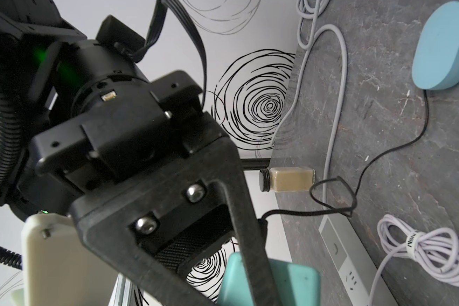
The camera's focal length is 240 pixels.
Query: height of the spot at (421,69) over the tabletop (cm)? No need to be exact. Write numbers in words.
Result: Two centimetres
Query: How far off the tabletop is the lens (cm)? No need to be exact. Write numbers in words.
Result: Twenty-one centimetres
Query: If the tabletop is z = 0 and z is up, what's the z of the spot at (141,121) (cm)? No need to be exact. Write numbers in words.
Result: Twenty-four centimetres
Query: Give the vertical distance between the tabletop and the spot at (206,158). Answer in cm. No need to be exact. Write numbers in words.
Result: Twenty-one centimetres
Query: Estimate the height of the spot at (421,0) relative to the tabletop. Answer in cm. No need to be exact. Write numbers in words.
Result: Zero centimetres
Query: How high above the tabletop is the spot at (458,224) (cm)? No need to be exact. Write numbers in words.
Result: Zero centimetres
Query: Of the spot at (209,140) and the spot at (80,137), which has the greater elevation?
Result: The spot at (80,137)
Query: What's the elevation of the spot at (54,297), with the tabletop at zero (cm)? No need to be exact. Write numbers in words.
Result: Twenty-nine centimetres
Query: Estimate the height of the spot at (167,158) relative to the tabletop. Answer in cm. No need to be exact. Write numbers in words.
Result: Twenty-three centimetres
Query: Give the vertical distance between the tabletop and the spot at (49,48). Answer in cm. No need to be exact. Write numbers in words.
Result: Thirty centimetres
